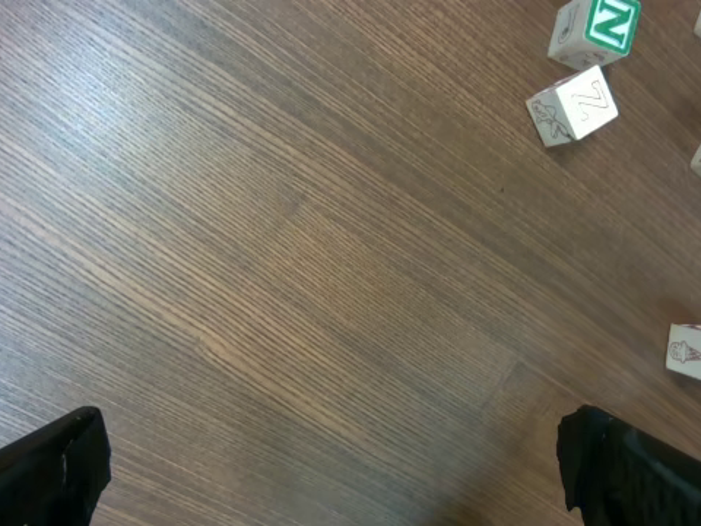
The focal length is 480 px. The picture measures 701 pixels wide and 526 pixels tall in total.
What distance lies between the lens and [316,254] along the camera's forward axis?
0.258 m

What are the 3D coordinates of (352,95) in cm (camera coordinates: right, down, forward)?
(0.1, -9.0, 25.6)

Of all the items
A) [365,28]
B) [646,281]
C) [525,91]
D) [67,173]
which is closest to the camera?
[67,173]

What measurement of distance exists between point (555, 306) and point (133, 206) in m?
0.249

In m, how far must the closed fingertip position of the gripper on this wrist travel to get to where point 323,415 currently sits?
0.180

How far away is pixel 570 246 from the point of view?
0.961ft

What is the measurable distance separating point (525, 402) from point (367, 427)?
0.332 ft

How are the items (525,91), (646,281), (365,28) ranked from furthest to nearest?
(646,281) > (525,91) > (365,28)

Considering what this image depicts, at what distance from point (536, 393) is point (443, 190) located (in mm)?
140

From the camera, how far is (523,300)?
289 millimetres

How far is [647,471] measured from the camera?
7.2cm

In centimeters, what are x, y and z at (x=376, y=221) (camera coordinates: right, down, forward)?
(1.4, -2.3, 26.4)

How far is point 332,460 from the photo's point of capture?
0.270 metres

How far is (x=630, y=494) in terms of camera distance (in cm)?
7.7

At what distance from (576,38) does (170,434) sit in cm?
30.4

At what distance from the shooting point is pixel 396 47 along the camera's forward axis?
0.849 feet

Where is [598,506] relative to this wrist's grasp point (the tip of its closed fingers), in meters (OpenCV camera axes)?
(0.048, 0.010, -0.009)

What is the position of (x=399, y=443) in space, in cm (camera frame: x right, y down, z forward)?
(2.9, 10.6, 27.8)

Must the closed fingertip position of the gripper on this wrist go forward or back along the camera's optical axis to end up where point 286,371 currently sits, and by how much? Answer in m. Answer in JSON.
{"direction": "forward", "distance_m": 0.165}

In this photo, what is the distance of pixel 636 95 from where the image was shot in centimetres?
29.5

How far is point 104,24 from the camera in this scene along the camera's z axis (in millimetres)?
226

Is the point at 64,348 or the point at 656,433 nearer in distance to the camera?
the point at 64,348

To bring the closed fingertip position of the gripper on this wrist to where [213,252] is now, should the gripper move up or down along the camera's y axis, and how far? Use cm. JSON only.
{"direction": "up", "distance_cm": 4.0}

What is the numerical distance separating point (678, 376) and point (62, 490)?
364 millimetres

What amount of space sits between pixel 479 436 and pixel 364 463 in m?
0.073

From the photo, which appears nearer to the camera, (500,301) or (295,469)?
(295,469)
